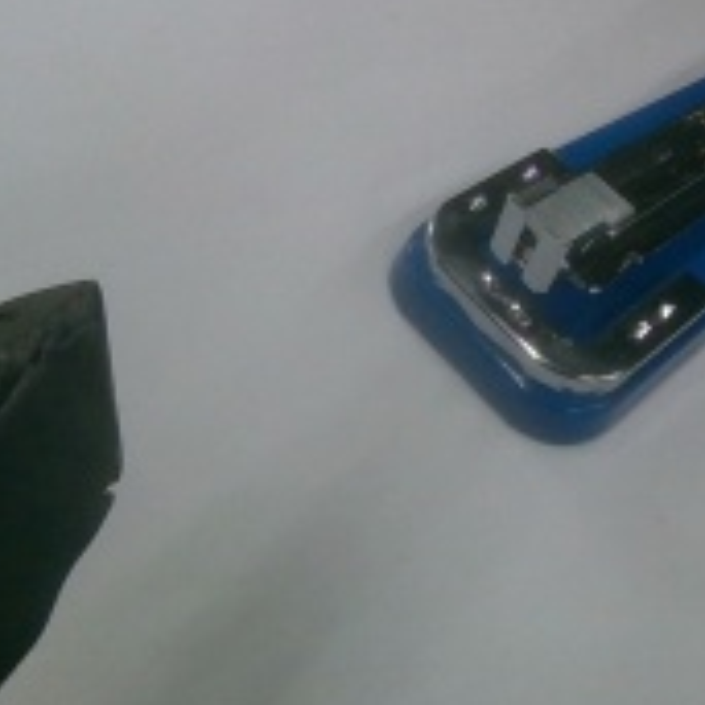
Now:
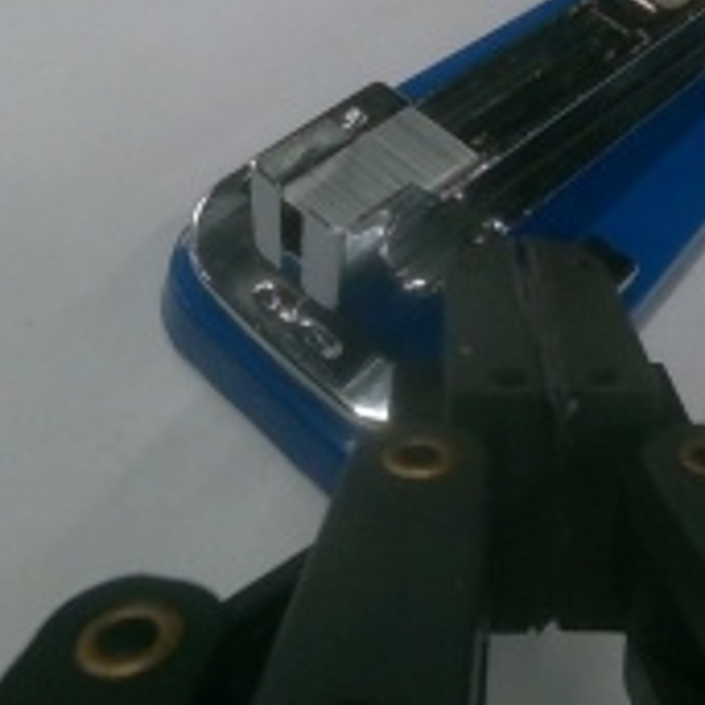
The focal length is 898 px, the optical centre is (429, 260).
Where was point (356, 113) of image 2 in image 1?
[534, 169]
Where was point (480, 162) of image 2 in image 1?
[637, 214]
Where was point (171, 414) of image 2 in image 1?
[398, 354]
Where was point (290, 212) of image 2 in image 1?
[526, 229]
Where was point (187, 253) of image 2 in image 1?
[425, 249]
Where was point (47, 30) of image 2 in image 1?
[291, 75]
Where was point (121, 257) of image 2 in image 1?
[357, 245]
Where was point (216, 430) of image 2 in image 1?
[429, 369]
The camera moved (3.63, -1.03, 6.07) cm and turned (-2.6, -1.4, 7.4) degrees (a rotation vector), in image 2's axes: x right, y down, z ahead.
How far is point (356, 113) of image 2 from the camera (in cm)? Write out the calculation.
Match in image 1: (534, 169)
Lens distortion: small
Corrected for the turn = (534, 169) rotated by (2.6, 1.4, -7.4) degrees = (542, 113)
Shift in x = 542 - 356 = 186 px
Pixels from centre = 542 - 429 = 113 px
Depth = (focal length * move right - pixels from centre * move ahead) / shift = (898 * 3.63 - 113 * 6.07) / 186 = (3259.74 - 685.91) / 186 = 2573.83 / 186 = 13.8 cm
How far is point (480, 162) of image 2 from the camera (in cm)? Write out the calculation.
Match in image 1: (637, 214)
Lens distortion: small
Corrected for the turn = (637, 214) rotated by (2.6, 1.4, -7.4) degrees = (651, 145)
Shift in x = 651 - 480 = 171 px
Pixels from centre = 651 - 429 = 222 px
Depth = (focal length * move right - pixels from centre * move ahead) / shift = (898 * 3.63 - 222 * 6.07) / 171 = (3259.74 - 1347.54) / 171 = 1912.2 / 171 = 11.2 cm
